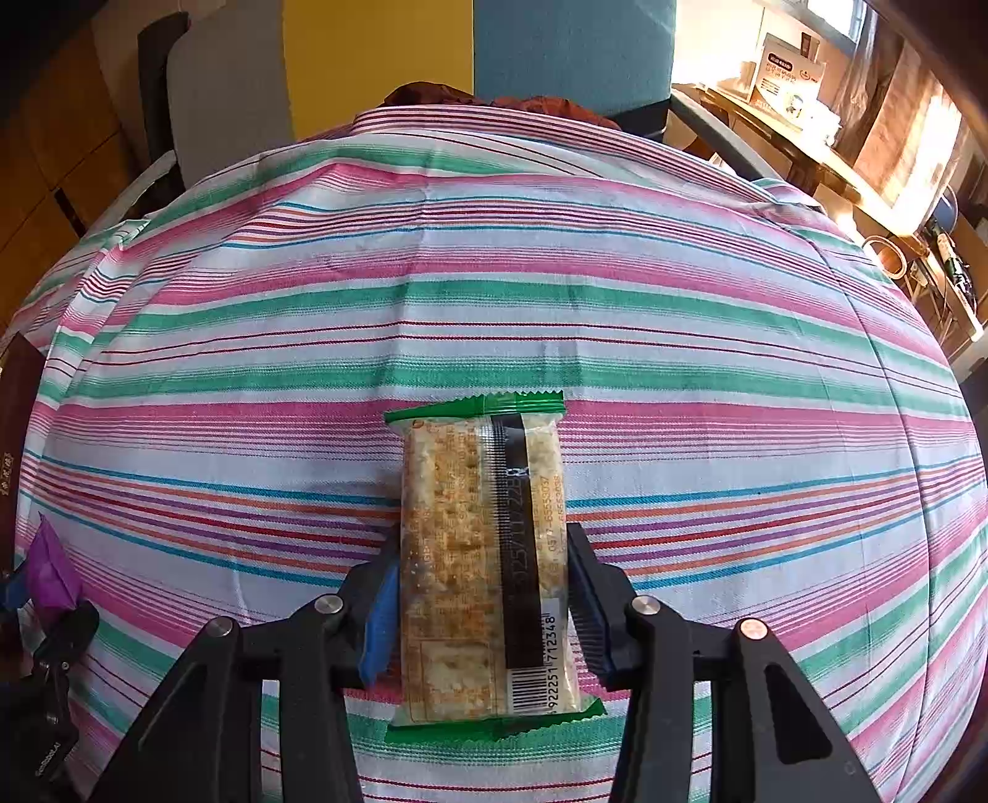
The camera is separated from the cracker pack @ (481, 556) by 9.8 cm.
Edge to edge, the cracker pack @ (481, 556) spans 4.6 cm.
